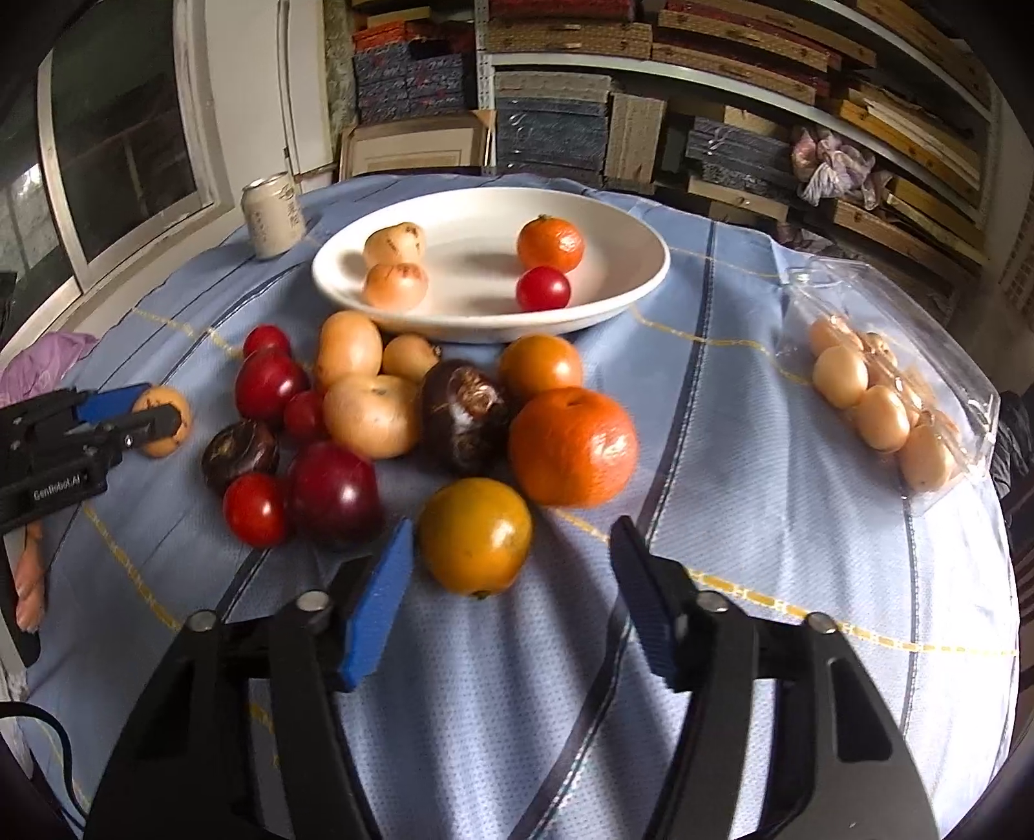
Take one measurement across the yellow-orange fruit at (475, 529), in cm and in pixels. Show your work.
Physical size ~ 3.8 cm
Opposite edges: (475, 477), (475, 595)
Size in pixels = 595 - 477 = 118 px
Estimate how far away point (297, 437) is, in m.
0.165
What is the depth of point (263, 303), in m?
0.260
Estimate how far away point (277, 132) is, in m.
0.983
